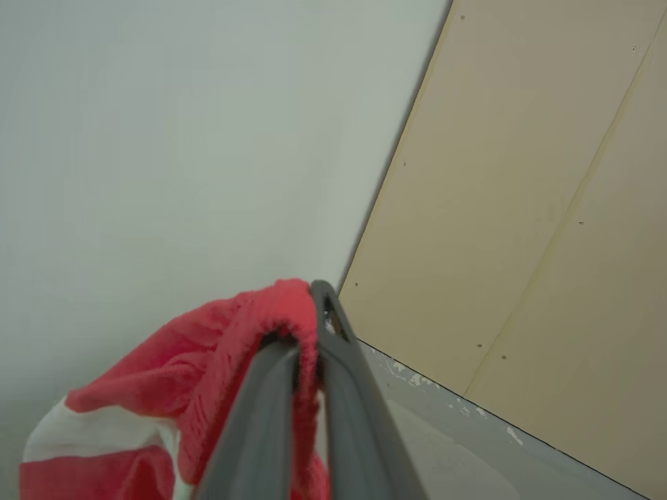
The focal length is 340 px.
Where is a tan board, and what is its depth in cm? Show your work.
Location: (537, 57)
Opposite edges: (409, 121), (569, 201)
Apparent size = √((569 - 409)² + (201 - 121)²) = 179 px
Actual size ≈ 54.5 cm
Distance = focal length · actual size / apparent size = 340 · 54.5 / 179 = 103.5 cm
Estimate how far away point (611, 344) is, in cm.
95.2
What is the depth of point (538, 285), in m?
1.033
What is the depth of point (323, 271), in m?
1.206
